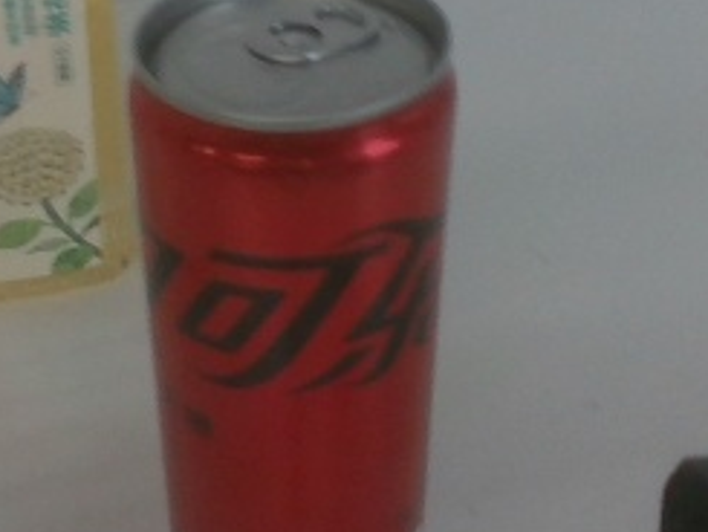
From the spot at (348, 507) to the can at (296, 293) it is 5.8 cm.
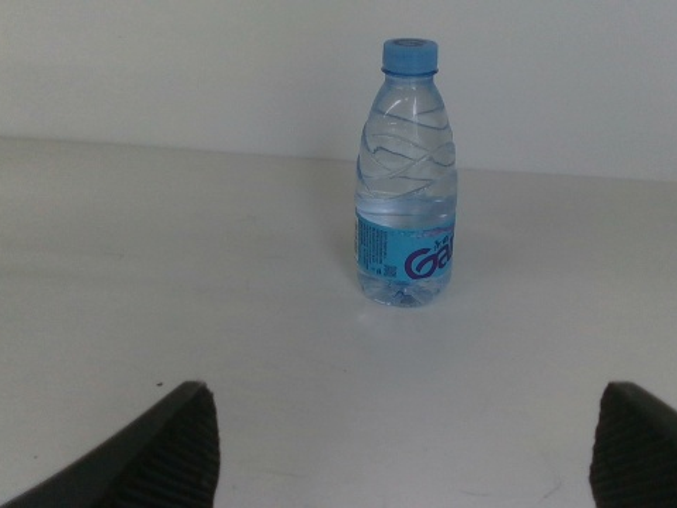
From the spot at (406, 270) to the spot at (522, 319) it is 8.4 cm.
